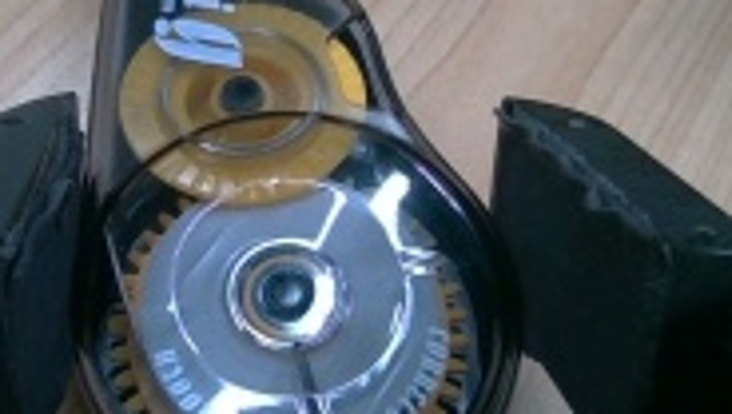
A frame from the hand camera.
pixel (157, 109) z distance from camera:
4 inches.
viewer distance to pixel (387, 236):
4 inches.
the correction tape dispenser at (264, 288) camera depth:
3 inches.
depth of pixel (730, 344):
3 inches.
